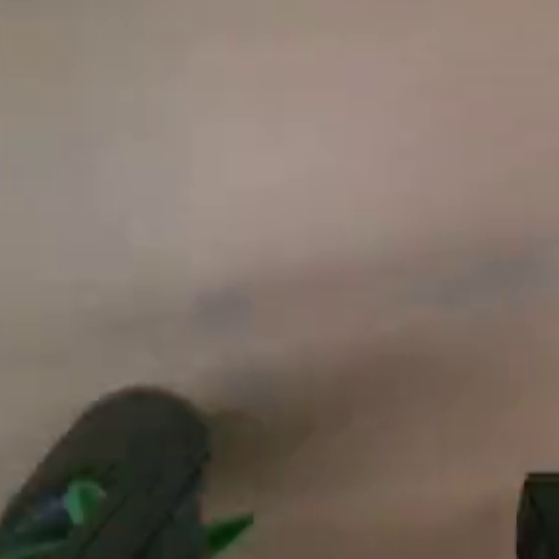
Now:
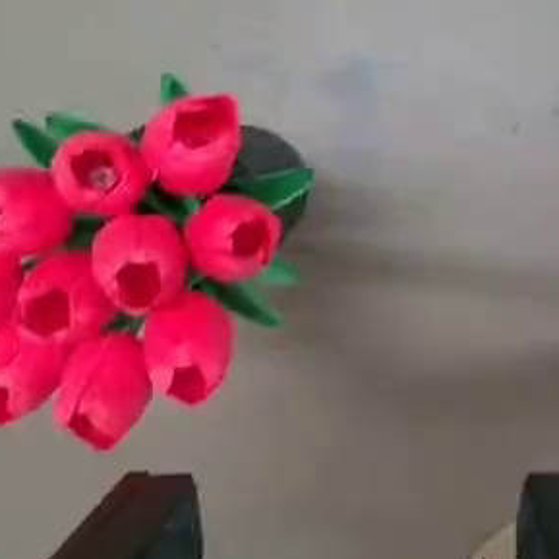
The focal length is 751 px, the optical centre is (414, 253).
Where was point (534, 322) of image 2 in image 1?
[463, 488]
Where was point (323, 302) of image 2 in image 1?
[249, 537]
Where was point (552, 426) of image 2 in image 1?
out of view
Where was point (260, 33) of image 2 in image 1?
[114, 287]
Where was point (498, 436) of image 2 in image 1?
out of view
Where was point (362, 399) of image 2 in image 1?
out of view
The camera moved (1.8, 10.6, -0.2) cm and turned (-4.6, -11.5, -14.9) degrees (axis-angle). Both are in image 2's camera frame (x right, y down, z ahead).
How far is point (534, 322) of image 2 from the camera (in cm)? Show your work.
Same point in image 1: (463, 488)
Lens distortion: small
Without the rotation = (463, 488) rotated by (4.6, 11.5, 14.9) degrees = (558, 453)
Disparity in y = 453 - 322 = 131 px
Pixels from centre = 453 - 253 = 200 px
Depth = (focal length × move down - pixels from centre × move ahead) / disparity = (751 × 10.6 - 200 × (-0.2)) / 131 = (7960.6 - (-40)) / 131 = 8000.6 / 131 = 61.1 cm
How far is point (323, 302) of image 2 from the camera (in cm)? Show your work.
Same point in image 1: (249, 537)
Lens distortion: small
Without the rotation = (249, 537) rotated by (4.6, 11.5, 14.9) degrees = (347, 433)
Disparity in y = 433 - 302 = 131 px
Pixels from centre = 433 - 253 = 180 px
Depth = (focal length × move down - pixels from centre × move ahead) / disparity = (751 × 10.6 - 180 × (-0.2)) / 131 = (7960.6 - (-36)) / 131 = 7996.6 / 131 = 61.0 cm
